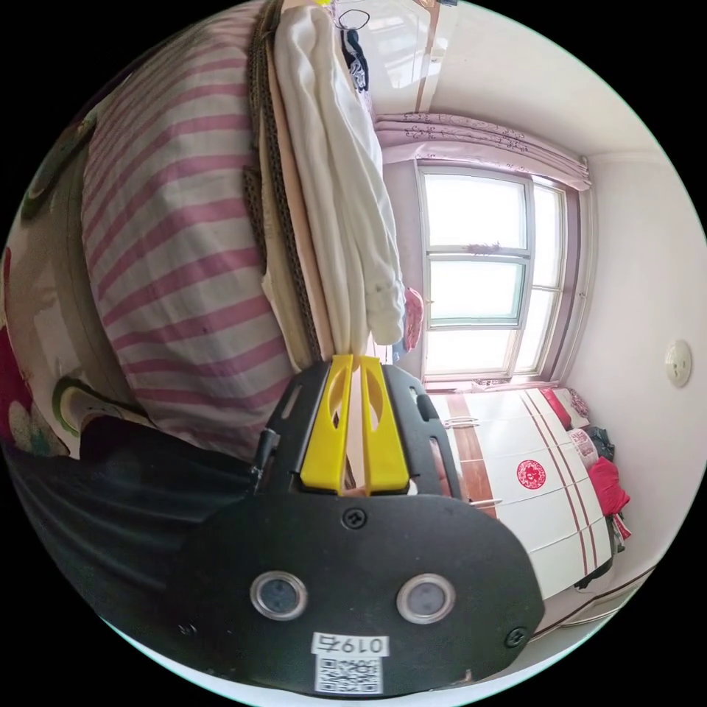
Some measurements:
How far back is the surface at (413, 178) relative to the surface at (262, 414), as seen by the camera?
1.59 m.
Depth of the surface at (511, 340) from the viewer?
2.99 m.
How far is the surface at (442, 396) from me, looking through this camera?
3.00 m.
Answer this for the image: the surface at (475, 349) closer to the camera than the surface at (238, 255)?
No.
